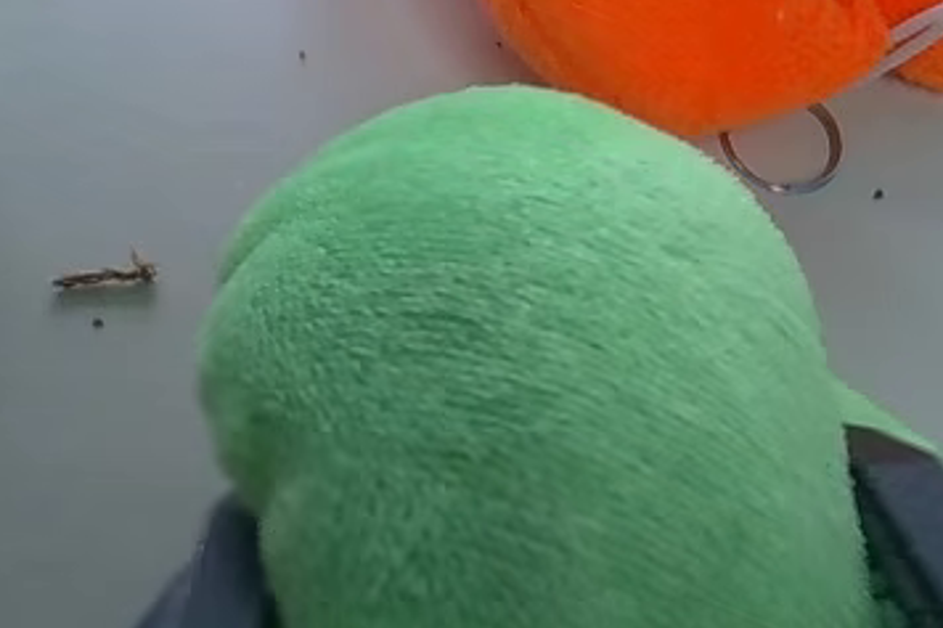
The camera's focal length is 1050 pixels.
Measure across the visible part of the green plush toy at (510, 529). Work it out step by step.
True span ~ 4.3 cm
Endpoints: (260, 529), (859, 529)
Span in pixels = 859 - 260 = 599 px
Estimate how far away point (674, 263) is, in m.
0.075
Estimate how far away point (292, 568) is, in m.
0.072
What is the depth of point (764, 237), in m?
0.084
